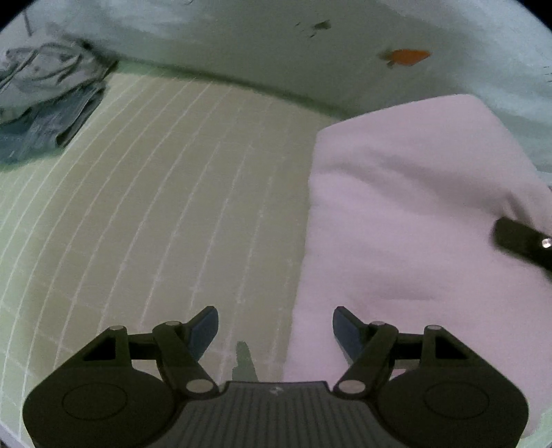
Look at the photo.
**What depth does the camera see the spot at pixel (105, 114) at?
1) 31 cm
2) 21 cm**
1)

**Which sits closer to the camera, the spot at pixel (116, 345) or the green grid-patterned bed sheet @ (173, 193), in this frame?
1) the green grid-patterned bed sheet @ (173, 193)
2) the spot at pixel (116, 345)**
2)

**How far would I have to move to get from the green grid-patterned bed sheet @ (173, 193) to the spot at pixel (116, 345) in a straight line?
1) 32 cm
2) 23 cm**
2)

**distance from the spot at pixel (152, 158) to the spot at pixel (213, 203)?
1) 11 cm
2) 18 cm**
1)

**Tell me the distance from the viewpoint to the spot at pixel (242, 348).
1) 31 cm
2) 14 cm
3) 10 cm
4) 21 cm**
4)

**Say the depth of the spot at pixel (152, 158).
1) 29 cm
2) 15 cm**
1)

**What depth does the camera see the spot at pixel (271, 416) at?
1) 5 cm
2) 3 cm
3) 9 cm
4) 16 cm**
1)

